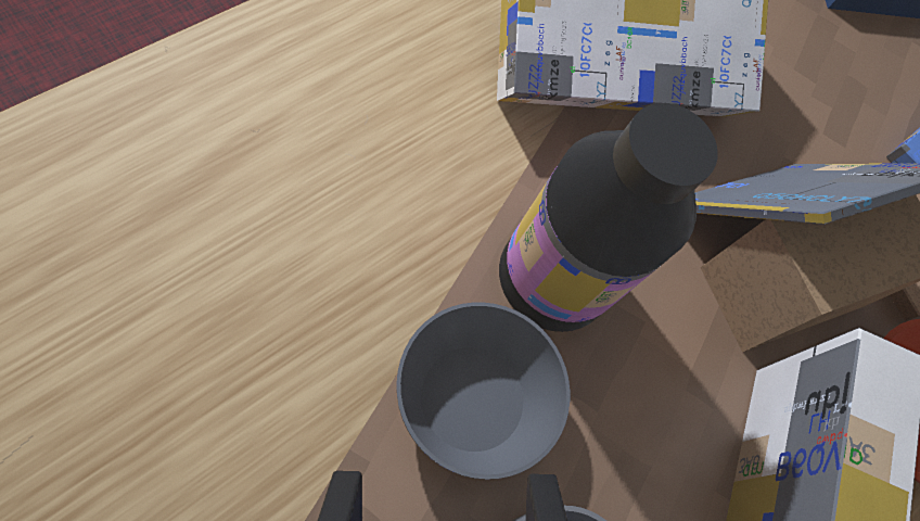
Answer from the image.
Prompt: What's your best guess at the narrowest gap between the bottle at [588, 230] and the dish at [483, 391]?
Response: 0.9 cm

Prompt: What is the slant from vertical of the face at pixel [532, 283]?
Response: 0 deg

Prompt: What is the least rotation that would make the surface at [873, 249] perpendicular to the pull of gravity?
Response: 0 deg

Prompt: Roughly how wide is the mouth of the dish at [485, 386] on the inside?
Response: 6.7 cm

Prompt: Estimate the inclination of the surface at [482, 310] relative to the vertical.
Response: 15 deg

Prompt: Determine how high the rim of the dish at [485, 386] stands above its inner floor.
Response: 2.2 cm

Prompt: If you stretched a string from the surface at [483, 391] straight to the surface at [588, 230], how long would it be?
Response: 9.4 cm

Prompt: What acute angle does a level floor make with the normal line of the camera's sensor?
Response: 65 deg

